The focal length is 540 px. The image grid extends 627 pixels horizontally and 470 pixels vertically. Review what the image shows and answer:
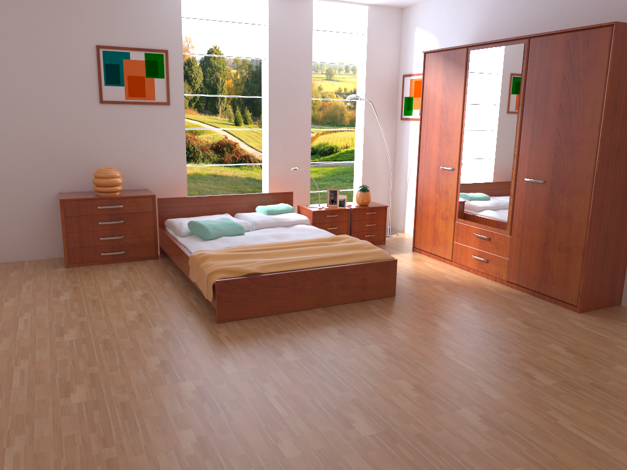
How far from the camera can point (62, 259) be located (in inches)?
201

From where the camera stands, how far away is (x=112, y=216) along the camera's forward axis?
492 cm

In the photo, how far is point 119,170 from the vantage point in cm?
525

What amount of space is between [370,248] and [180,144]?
2335 mm

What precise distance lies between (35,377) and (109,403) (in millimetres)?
538

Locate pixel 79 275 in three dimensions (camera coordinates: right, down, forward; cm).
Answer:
(-199, 35, 461)

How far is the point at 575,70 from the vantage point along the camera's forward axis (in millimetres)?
3795

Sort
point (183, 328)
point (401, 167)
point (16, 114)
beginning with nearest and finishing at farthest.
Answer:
point (183, 328), point (16, 114), point (401, 167)

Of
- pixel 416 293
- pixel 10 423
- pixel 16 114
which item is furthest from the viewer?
pixel 16 114

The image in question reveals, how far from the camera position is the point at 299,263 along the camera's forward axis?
12.9 feet

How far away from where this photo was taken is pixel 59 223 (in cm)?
511

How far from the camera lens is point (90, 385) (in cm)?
277

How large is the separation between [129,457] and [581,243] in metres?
3.24

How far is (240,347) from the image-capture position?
10.6 ft

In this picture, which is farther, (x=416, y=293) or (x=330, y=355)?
(x=416, y=293)

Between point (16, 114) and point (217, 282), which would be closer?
point (217, 282)

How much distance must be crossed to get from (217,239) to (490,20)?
324 centimetres

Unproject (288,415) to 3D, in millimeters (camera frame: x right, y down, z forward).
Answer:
(-115, 839, 2519)

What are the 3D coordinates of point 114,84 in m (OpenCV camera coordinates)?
(-1.86, -1.41, 5.08)

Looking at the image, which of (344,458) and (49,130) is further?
(49,130)

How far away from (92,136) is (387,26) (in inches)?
136

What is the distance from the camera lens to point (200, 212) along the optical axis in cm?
543

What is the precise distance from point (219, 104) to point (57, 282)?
3.98 m
